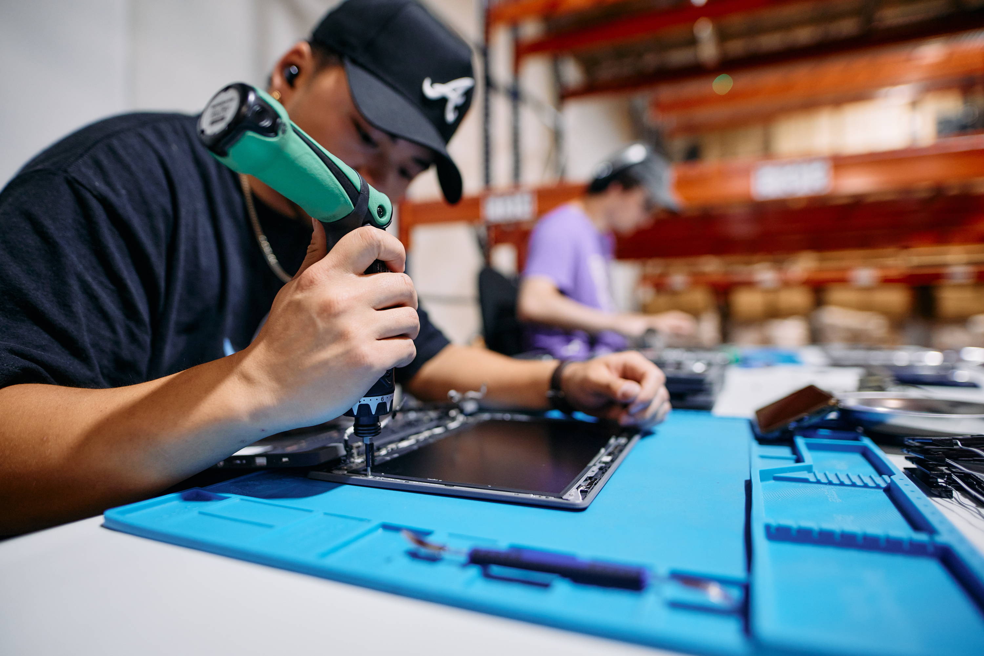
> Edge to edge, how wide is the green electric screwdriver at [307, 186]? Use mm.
about 52 mm
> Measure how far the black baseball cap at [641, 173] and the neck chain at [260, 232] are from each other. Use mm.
about 1153 mm
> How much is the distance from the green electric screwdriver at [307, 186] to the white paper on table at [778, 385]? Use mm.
about 894 mm
